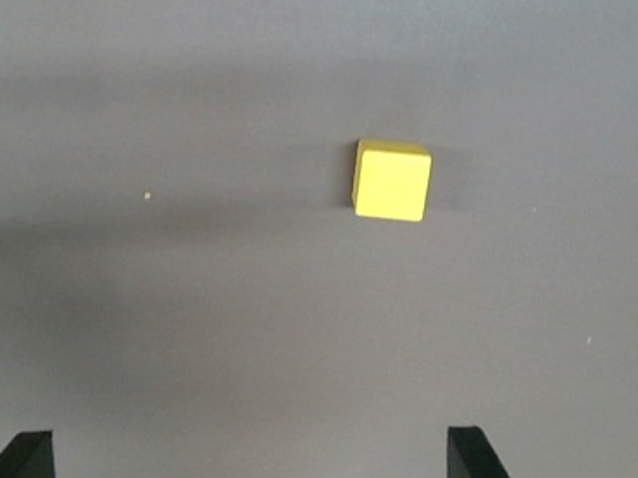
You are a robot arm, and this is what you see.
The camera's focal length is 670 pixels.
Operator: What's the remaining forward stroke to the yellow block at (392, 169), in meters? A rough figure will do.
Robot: Approximately 0.32 meters.
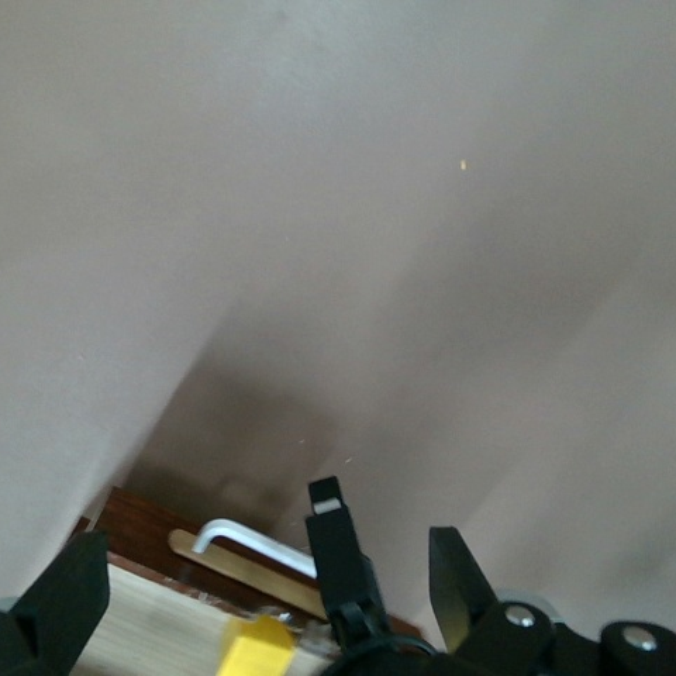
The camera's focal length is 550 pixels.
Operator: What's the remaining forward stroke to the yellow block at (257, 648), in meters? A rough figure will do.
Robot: Approximately 0.25 meters.
